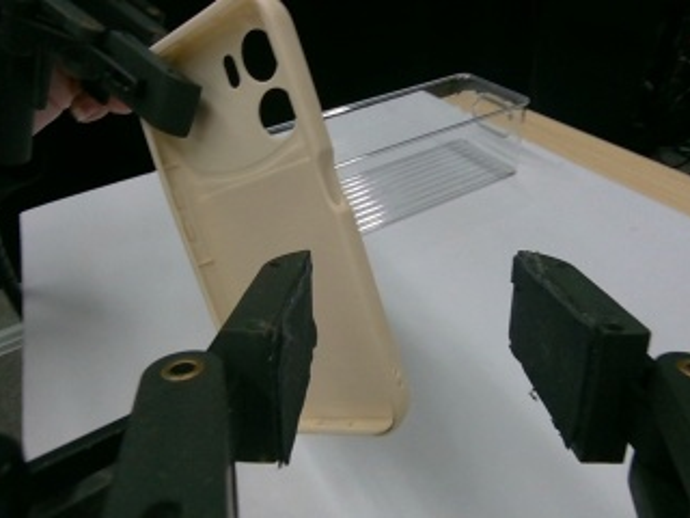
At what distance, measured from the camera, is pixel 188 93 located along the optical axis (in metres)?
0.177

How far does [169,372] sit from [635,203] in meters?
0.434

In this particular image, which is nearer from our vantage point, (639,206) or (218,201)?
(218,201)

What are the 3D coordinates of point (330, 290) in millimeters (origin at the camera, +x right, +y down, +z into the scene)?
(-5, 12, 182)

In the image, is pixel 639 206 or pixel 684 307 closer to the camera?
pixel 684 307

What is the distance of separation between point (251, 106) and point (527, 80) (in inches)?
57.29

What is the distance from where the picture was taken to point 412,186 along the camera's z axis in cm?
45.1

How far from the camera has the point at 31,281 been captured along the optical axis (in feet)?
1.331

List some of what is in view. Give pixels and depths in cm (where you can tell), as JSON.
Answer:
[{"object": "transparent box", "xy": [436, 139]}, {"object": "case", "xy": [264, 216], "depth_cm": 18.8}]

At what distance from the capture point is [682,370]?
6.2cm

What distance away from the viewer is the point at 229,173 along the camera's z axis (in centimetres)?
19.1

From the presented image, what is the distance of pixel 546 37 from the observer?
4.832ft

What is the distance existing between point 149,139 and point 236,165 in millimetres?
39

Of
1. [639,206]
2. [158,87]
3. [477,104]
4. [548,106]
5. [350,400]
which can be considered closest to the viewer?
[158,87]

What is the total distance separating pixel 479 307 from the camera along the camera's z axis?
0.322 m

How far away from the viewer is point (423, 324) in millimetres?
317

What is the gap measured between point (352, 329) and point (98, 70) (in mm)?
138

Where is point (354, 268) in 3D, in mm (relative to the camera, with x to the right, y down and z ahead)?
(4, 4, 171)
